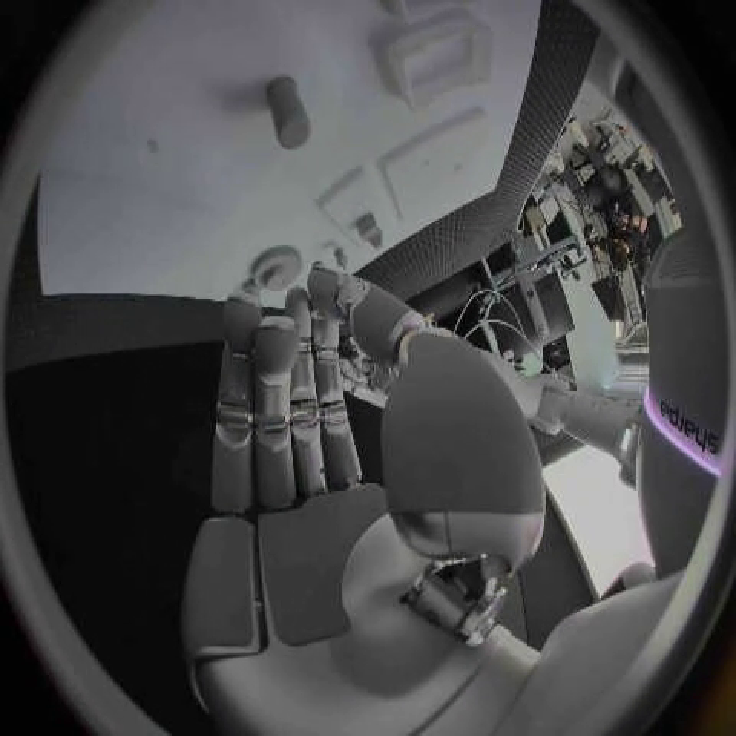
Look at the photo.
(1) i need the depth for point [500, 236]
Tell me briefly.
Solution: 44.9 centimeters or so.
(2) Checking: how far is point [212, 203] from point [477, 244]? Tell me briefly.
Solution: Just about 56.4 centimeters.
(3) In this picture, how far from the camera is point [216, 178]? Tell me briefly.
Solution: Roughly 9.6 centimeters.
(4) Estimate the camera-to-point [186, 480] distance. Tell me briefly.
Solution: Close to 23.7 centimeters.
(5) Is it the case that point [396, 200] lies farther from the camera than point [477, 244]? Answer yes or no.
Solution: No.
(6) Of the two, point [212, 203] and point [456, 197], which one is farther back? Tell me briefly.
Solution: Point [456, 197], by depth.
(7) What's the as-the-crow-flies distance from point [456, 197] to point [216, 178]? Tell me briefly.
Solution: Just about 29.0 centimeters.
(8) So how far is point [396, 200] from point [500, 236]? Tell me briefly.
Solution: Approximately 43.5 centimeters.
